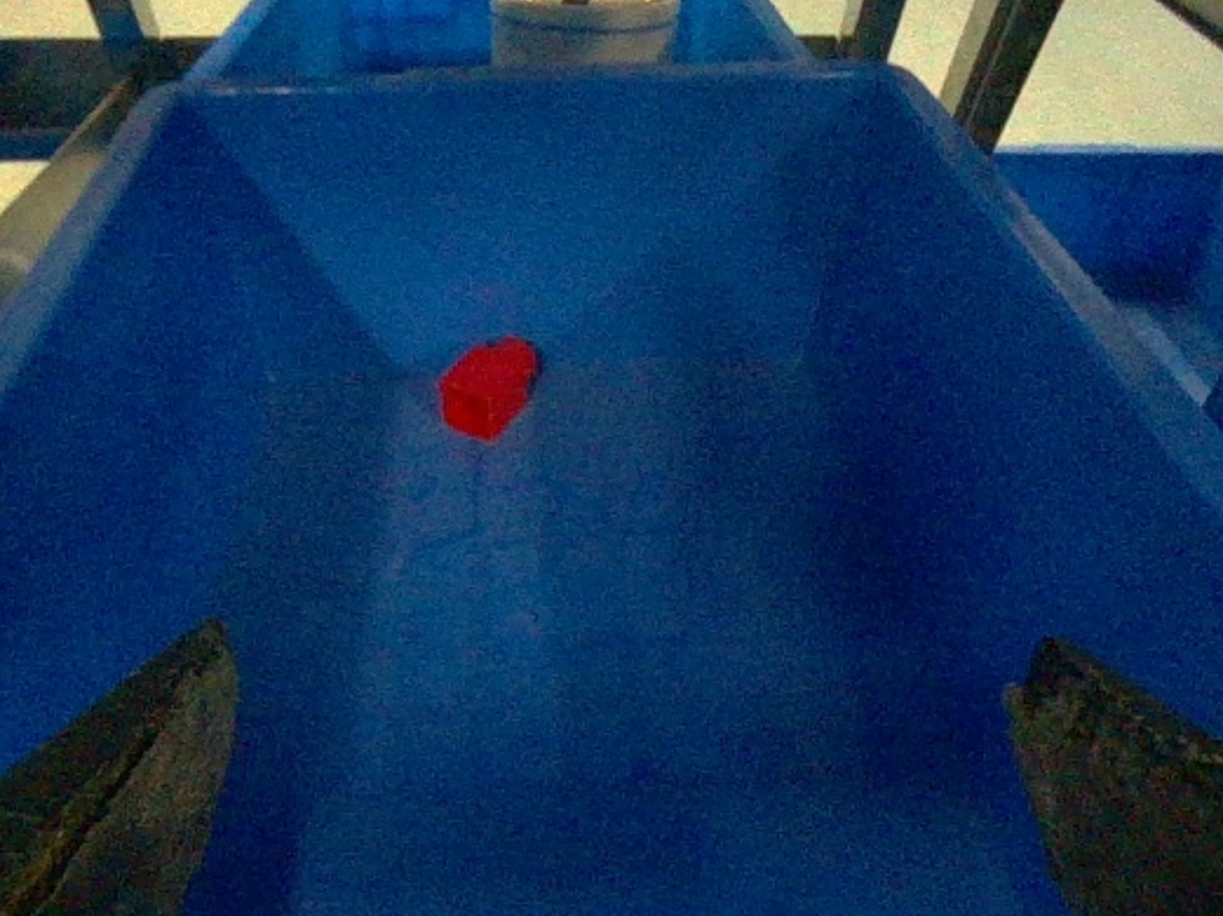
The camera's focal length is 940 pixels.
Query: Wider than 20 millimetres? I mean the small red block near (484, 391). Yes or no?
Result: Yes.
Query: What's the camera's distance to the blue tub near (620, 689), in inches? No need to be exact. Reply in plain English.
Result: The distance from the camera to the blue tub near (620, 689) is 16 inches.
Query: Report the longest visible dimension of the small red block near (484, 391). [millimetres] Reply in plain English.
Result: The span of the small red block near (484, 391) along its longest direction is 65 millimetres.
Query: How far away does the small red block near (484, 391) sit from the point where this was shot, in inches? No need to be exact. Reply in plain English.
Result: In this image, the depth of the small red block near (484, 391) is roughly 19 inches.
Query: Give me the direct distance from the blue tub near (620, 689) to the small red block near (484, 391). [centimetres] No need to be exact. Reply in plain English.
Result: The distance from the blue tub near (620, 689) to the small red block near (484, 391) is 18 centimetres.
